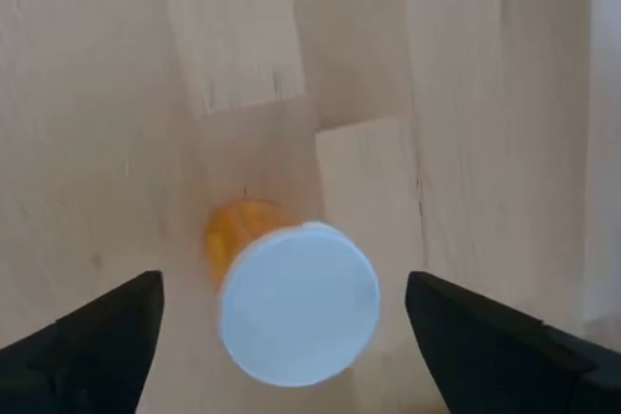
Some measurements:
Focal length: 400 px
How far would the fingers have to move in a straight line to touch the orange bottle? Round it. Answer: 1 centimetre
